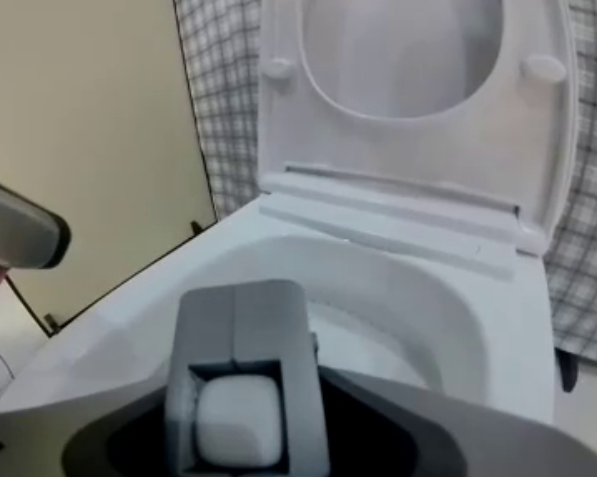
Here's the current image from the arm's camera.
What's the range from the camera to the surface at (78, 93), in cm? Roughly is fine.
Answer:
Depth: 54 centimetres.
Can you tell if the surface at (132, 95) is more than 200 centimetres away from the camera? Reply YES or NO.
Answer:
NO
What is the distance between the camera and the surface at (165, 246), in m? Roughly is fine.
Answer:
I'd estimate 0.95 metres.
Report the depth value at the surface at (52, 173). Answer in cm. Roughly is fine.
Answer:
That's 53 centimetres.
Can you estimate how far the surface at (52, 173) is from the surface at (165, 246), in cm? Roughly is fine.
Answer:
Close to 52 centimetres.
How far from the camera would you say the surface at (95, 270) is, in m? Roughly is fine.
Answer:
That's 0.70 metres.
